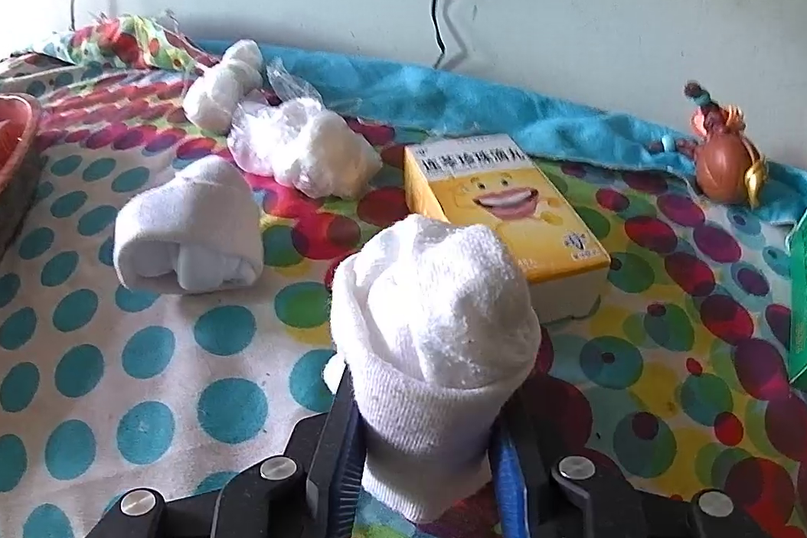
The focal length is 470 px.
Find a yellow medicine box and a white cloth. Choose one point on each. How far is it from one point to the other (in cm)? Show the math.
Yellow medicine box: pixel (460, 180), depth ≈ 18.6 cm
White cloth: pixel (435, 328), depth ≈ 8.4 cm
Offset in the image plane ≈ 4.4 cm
Depth offset = 18.6 − 8.4 = 10.2 cm
Distance = √(offset in the image plane² + depth offset²) = √(4.4² + 10.2²) = 11.1 cm
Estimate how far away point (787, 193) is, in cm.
23.3
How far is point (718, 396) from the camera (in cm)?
15.1
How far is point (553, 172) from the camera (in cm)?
24.9
